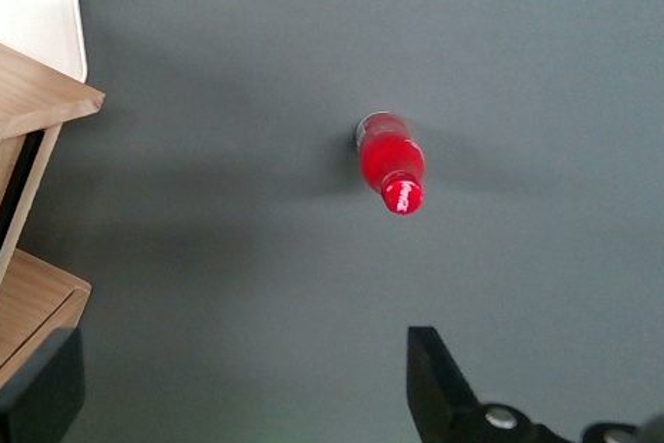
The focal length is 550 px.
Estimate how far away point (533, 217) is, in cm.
57.7
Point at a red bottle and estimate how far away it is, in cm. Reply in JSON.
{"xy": [391, 162], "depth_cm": 42.3}
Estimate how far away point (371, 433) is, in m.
0.660
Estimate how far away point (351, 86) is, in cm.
56.0
